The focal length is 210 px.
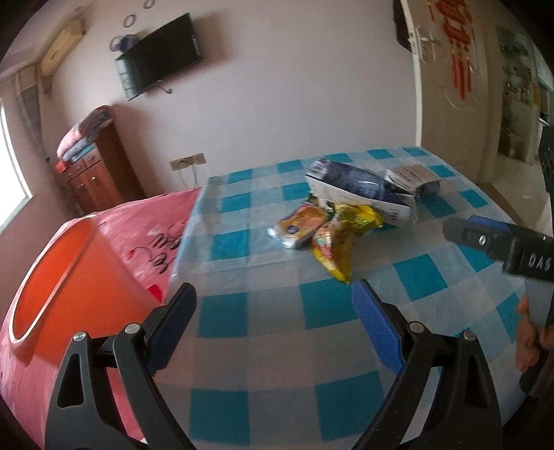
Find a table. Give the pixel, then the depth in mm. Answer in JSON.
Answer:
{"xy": [433, 277], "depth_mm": 192}

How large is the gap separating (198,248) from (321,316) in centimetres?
20.0

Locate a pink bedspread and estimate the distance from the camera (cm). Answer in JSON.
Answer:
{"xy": [145, 228], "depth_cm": 61.1}

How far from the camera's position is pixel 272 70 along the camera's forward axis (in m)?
1.118

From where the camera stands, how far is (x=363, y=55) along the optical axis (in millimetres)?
956

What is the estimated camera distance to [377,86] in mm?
1081

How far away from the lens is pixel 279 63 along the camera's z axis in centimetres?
108.3

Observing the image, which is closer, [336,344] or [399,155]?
[336,344]

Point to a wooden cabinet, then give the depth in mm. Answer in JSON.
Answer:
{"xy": [100, 173], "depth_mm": 1365}

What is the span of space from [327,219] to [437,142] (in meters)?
1.129

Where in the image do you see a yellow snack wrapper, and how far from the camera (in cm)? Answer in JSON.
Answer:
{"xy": [332, 256], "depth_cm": 22.2}

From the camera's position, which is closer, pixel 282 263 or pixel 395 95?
pixel 282 263

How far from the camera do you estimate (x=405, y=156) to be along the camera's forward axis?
0.436m

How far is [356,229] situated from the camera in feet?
0.743

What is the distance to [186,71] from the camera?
1118 millimetres

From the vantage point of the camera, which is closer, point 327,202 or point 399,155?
point 327,202

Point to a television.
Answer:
(159, 55)

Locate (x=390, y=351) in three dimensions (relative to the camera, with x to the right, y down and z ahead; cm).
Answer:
(4.5, 4.9, 6.3)

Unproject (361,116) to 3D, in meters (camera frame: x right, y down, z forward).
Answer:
(0.608, -0.766, 1.254)

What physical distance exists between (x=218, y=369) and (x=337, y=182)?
24.1cm

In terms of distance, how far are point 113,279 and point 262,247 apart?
0.195 m

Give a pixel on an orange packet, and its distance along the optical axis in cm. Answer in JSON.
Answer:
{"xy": [301, 225], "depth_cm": 28.6}

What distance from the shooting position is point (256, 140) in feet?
4.817
